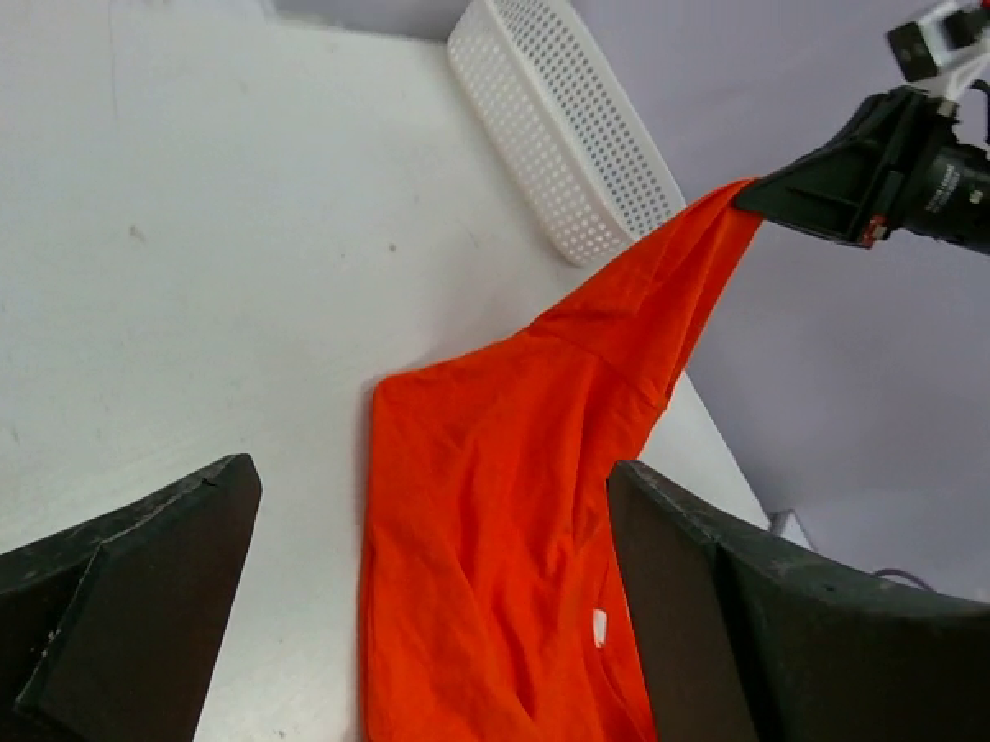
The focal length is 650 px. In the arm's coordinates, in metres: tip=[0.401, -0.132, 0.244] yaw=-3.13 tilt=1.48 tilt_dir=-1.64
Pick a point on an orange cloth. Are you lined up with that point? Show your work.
Orange cloth: pixel (491, 688)
Where the gripper would land if it went straight down: (115, 631)
Error right in the image ≈ 0.211 m
Error up in the image ≈ -0.006 m
Image right, in the arm's axes = (cos(yaw), sin(yaw)) = (cos(-3.13), sin(-3.13)) = (-1.000, -0.012)
Image up, in the arm's axes = (-sin(yaw), cos(yaw)) = (0.012, -1.000)
Move = error right × image right + error up × image up = 0.211 × (-1.000, -0.012) + (-0.006) × (0.012, -1.000) = (-0.211, 0.003) m
Goal = tip + move = (0.401, -0.132) + (-0.211, 0.003) = (0.190, -0.129) m
Length of the move = √((-0.211)² + 0.003²) = 0.211 m
Lined up (within 0.02 m)? 0.211 ≥ 0.02, so no
